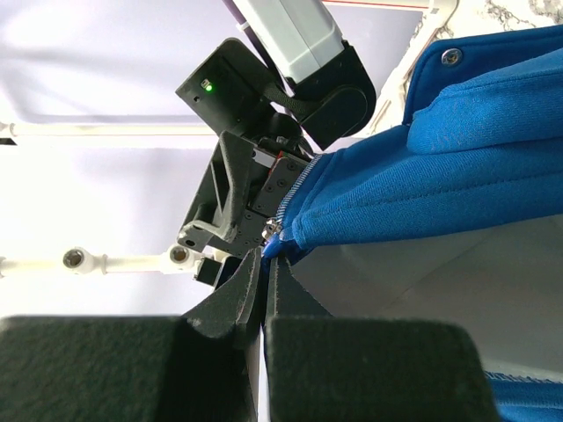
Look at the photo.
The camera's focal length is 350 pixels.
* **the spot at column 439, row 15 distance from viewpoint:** 56.8 cm
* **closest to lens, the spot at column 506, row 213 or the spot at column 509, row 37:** The spot at column 506, row 213
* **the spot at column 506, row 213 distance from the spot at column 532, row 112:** 3.8 cm
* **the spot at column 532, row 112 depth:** 12.7 cm
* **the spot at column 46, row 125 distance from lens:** 82.0 cm
